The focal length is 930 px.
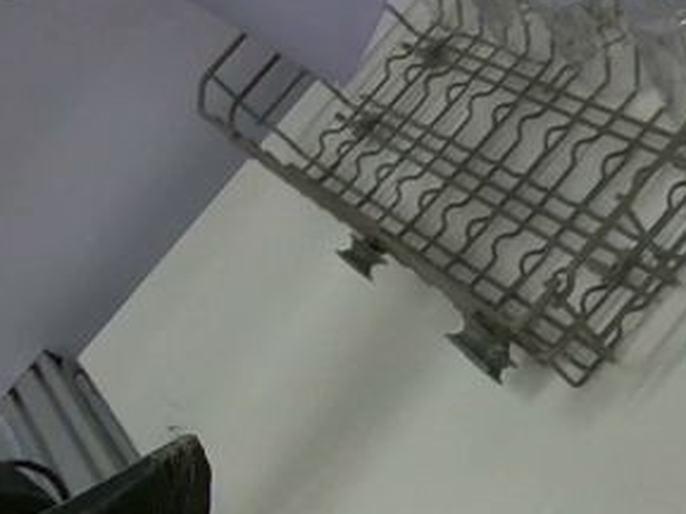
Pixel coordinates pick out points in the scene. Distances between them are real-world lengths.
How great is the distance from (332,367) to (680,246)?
0.838ft

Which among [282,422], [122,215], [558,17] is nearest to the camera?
[558,17]

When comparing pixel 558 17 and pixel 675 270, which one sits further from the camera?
pixel 558 17

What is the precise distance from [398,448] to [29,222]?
0.437 meters

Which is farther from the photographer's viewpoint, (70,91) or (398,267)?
(70,91)

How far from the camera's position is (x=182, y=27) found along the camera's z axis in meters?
0.854

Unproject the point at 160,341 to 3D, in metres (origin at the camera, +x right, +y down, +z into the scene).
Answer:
(-0.147, 0.071, 0.796)

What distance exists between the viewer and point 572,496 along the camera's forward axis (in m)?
0.481

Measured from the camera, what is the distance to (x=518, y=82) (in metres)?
0.691

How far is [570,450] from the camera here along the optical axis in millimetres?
497

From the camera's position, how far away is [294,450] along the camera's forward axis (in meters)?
0.632

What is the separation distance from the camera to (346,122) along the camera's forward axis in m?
0.791

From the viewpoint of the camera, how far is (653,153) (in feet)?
1.887

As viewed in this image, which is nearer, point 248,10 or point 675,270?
point 248,10

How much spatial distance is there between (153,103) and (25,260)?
17.8 centimetres

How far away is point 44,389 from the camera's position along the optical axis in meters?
0.866

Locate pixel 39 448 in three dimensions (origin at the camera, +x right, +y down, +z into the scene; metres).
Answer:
(-0.253, 0.163, 0.821)

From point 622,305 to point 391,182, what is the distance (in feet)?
0.800

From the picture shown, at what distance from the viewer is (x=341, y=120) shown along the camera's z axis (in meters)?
0.802

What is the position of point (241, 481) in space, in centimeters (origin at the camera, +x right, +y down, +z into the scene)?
(-6.8, 15.5, 64.6)

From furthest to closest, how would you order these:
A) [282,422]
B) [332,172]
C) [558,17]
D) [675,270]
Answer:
[332,172] → [282,422] → [558,17] → [675,270]

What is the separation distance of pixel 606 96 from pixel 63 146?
468mm

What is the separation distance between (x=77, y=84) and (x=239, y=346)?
273 millimetres
